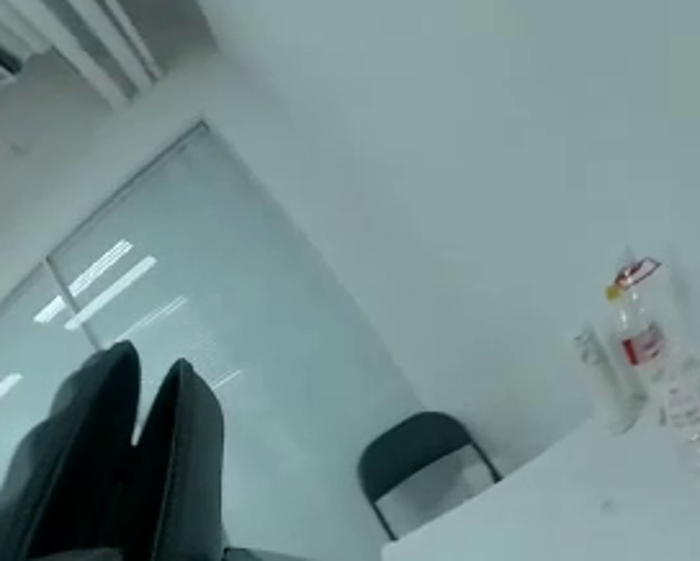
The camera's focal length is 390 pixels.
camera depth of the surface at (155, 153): 174 cm
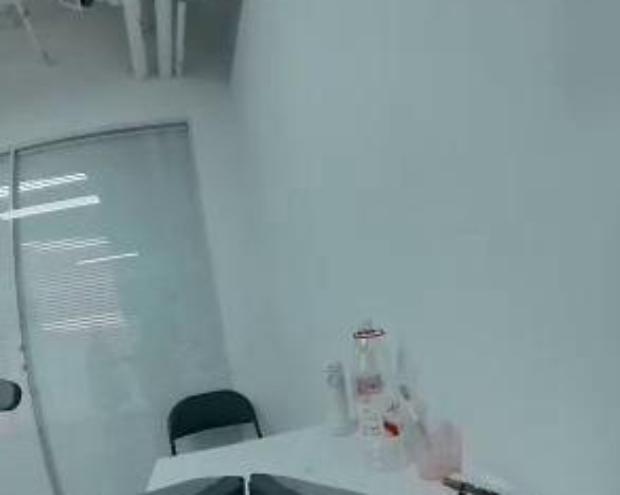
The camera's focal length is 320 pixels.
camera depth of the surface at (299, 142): 109 cm
